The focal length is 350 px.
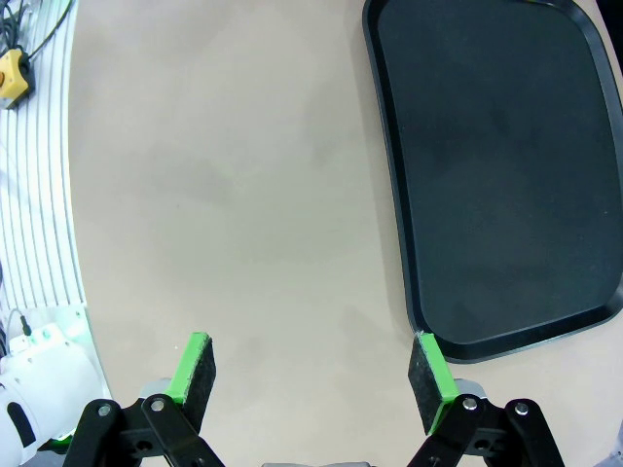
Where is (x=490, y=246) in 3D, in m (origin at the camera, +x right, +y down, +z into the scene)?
(0.150, 0.004, 0.272)

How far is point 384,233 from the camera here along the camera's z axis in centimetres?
27.9

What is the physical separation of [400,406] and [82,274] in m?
0.332

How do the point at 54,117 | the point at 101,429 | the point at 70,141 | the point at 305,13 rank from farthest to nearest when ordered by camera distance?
the point at 54,117
the point at 70,141
the point at 305,13
the point at 101,429

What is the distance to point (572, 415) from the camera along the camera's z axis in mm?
286

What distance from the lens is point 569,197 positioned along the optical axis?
0.865 ft

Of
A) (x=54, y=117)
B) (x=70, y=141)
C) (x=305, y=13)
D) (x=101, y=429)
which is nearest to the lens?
(x=101, y=429)

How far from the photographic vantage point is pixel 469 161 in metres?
0.266

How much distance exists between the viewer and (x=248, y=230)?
284mm

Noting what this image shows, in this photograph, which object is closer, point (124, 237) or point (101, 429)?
point (101, 429)

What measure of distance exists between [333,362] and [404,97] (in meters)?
0.230

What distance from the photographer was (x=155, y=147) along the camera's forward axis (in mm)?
281

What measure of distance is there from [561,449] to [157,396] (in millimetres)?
447

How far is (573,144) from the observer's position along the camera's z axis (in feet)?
0.848

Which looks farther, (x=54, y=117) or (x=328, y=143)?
(x=54, y=117)

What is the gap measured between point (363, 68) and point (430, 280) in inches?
7.28

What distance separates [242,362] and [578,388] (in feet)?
1.177

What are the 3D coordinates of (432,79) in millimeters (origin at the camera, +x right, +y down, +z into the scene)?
(100, -136, 262)

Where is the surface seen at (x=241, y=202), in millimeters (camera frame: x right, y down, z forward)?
(-58, -32, 282)

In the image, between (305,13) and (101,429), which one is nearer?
(101,429)

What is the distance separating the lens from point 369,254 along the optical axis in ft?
0.922

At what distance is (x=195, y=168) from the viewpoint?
0.924 ft

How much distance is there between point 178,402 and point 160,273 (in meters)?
0.225
